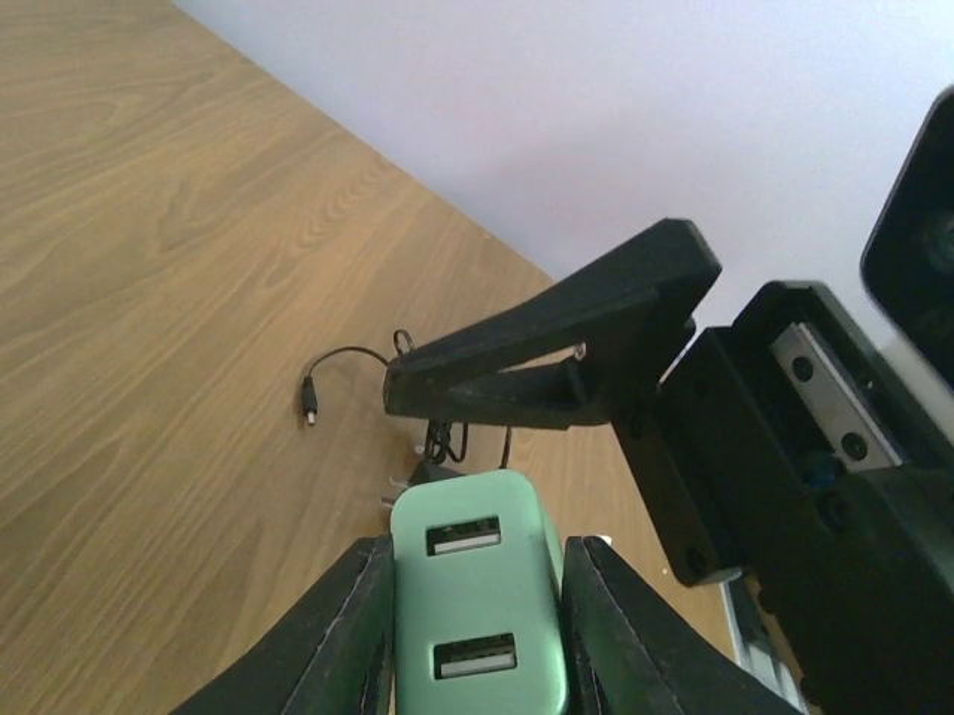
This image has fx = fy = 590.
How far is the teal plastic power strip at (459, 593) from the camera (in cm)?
9.2
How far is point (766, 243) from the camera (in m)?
0.645
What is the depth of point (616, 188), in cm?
63.4
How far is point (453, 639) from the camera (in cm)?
8.6
